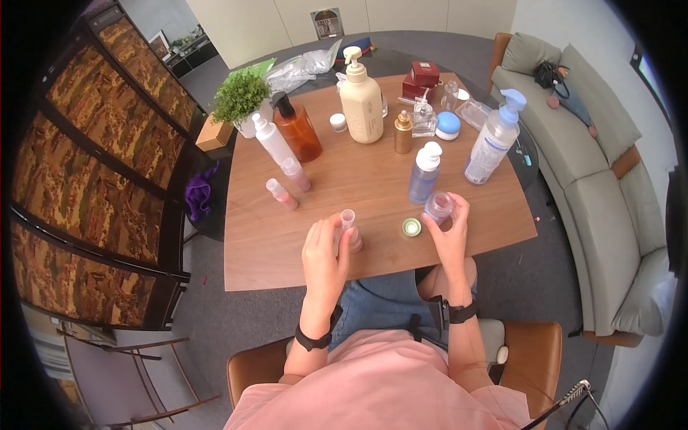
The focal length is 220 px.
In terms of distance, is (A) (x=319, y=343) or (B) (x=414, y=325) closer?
(A) (x=319, y=343)

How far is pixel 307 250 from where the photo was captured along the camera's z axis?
29.6cm

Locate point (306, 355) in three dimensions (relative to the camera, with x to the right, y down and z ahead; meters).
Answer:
(-0.072, 0.229, 0.321)

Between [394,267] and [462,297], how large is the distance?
146 millimetres

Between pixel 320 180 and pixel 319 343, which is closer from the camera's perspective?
pixel 319 343

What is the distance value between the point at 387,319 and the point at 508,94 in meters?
0.545

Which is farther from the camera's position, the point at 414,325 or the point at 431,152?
the point at 414,325

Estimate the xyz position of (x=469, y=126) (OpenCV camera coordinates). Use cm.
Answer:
(31.4, -24.8, 47.2)

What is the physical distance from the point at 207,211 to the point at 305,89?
533mm

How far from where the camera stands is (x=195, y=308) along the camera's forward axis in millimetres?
1125

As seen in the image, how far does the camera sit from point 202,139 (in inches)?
23.02

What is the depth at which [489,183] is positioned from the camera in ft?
1.382

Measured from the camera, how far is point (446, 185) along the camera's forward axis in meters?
0.433

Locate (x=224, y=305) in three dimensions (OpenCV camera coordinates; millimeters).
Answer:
(-747, 505, 1104)

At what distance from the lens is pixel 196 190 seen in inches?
21.42

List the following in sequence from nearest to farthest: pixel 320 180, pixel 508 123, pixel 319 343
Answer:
pixel 508 123 → pixel 319 343 → pixel 320 180

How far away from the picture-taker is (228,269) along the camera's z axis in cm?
46.4

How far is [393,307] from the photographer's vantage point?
1.715 feet

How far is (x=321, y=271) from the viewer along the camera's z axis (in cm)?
28.9

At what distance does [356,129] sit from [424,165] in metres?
0.199

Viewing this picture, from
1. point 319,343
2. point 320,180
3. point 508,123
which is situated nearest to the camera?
point 508,123

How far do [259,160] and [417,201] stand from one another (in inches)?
16.71

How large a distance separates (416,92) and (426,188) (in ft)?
1.100
